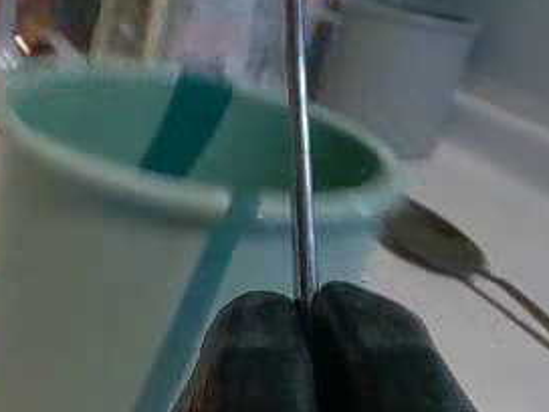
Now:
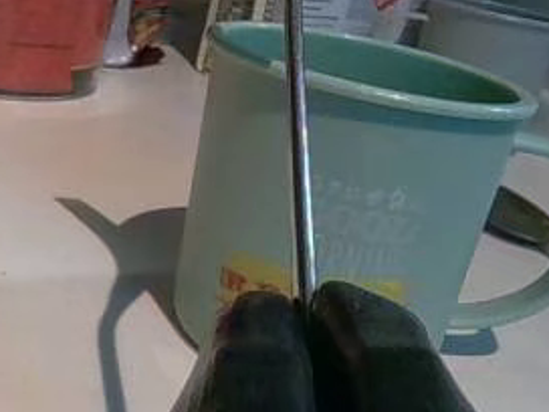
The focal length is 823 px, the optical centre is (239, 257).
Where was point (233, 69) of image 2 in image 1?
moved
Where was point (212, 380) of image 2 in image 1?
on the gripper
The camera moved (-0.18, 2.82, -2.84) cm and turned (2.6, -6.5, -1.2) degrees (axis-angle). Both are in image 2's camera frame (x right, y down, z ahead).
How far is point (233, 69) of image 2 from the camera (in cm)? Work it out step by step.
Same point in image 1: it moved, so can't triangulate
Depth ≈ 18.8 cm
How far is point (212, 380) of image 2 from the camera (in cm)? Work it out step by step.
Same point in image 1: it moves with the camera, so can't triangulate
Depth ≈ 7.8 cm
